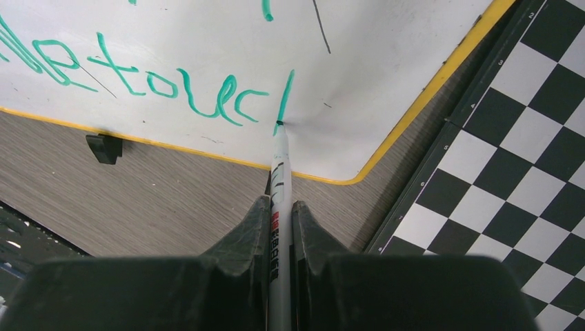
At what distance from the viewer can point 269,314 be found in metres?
0.093

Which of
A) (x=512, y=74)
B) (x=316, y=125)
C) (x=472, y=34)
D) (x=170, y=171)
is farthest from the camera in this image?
(x=170, y=171)

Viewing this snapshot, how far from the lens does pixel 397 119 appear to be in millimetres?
155

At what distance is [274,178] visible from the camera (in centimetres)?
14.5

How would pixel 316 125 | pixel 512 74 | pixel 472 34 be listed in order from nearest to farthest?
1. pixel 472 34
2. pixel 316 125
3. pixel 512 74

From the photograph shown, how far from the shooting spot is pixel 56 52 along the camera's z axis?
0.523ft

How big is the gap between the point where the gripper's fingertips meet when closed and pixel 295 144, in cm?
5.8

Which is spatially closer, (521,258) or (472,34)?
(472,34)

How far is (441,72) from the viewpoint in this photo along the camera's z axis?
12.4 cm

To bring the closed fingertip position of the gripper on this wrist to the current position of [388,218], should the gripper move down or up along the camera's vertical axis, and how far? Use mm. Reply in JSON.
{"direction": "down", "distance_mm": 26}

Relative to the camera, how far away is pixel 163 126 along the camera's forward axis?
209mm

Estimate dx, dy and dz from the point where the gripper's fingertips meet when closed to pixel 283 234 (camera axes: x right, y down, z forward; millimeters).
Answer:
(1, 7, -34)

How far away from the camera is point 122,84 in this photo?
6.84 inches

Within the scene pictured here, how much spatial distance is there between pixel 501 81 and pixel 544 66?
32 mm

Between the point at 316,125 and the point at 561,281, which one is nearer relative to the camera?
the point at 316,125

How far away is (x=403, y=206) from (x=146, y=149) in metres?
0.234

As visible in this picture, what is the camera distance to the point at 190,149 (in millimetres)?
237

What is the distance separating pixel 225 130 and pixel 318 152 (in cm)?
6.3

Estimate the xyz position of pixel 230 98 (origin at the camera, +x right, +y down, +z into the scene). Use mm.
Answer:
(-33, -40, 168)

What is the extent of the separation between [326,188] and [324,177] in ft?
0.164

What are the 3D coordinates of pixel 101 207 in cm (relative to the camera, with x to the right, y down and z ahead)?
(-18.0, 3.7, 28.5)

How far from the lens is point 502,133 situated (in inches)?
9.40

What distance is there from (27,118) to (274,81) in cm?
24.9

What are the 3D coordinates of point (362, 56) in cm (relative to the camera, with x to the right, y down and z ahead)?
(3.1, -4.7, 12.4)

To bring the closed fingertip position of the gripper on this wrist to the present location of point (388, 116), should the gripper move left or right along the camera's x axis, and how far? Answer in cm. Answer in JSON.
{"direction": "right", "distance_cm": 5.5}

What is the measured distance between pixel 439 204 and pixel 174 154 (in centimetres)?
23.8

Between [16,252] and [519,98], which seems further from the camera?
[16,252]
